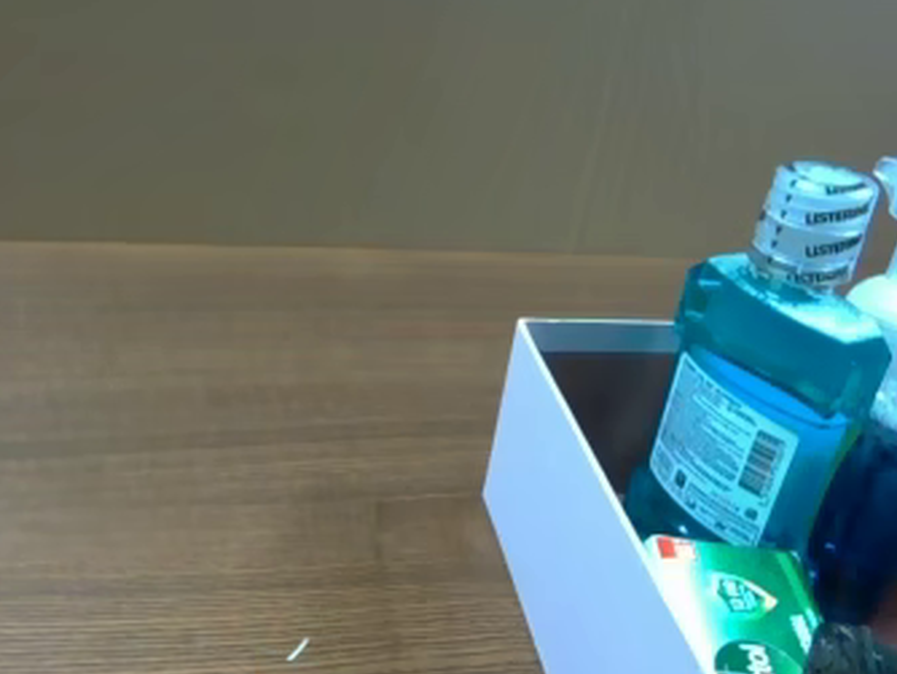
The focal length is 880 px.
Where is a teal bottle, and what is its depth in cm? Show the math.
Position in the image: (780, 345)
Edges: (676, 333), (875, 389)
Span in the image = sqrt((875 - 676)^2 + (389 - 333)^2) = 207 px
Physical span ≈ 7.0 cm
Distance from the camera = focal length * physical span / span in the image = 880 * 7.0 / 207 = 29.8 cm
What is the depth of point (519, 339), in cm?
34.7
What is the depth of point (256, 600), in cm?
33.3
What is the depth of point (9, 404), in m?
0.428
